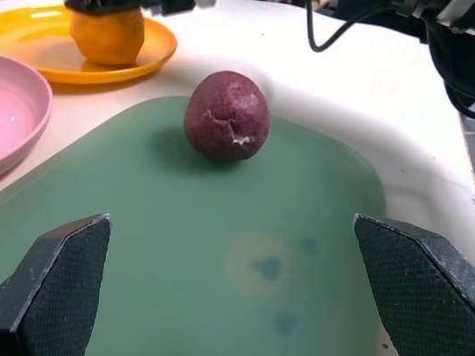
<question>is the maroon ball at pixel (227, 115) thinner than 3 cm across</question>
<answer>No</answer>
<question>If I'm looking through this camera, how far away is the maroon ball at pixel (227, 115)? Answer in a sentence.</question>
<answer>Looking through the camera, the maroon ball at pixel (227, 115) is about 21.8 cm away.</answer>
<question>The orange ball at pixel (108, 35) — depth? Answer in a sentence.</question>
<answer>In camera coordinates, the orange ball at pixel (108, 35) has a depth of 31.9 cm.</answer>
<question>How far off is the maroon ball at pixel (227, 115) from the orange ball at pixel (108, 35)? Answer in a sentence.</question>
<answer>The straight-line distance between the orange ball at pixel (108, 35) and the maroon ball at pixel (227, 115) is 17.4 cm.</answer>
